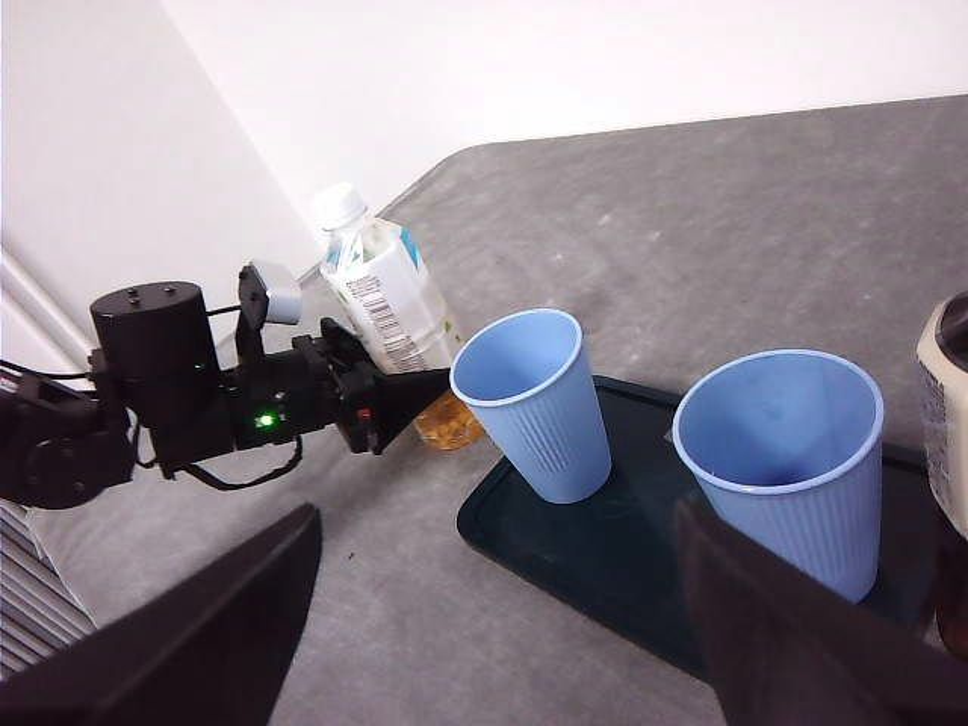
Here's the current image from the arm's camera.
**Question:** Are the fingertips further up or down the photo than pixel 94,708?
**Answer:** up

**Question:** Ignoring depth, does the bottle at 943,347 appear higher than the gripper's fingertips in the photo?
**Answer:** yes

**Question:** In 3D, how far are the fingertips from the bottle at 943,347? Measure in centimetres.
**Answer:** 15.2 cm

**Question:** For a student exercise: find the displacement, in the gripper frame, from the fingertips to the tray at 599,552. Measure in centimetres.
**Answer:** right 5.8 cm, down 16.8 cm, forward 21.6 cm

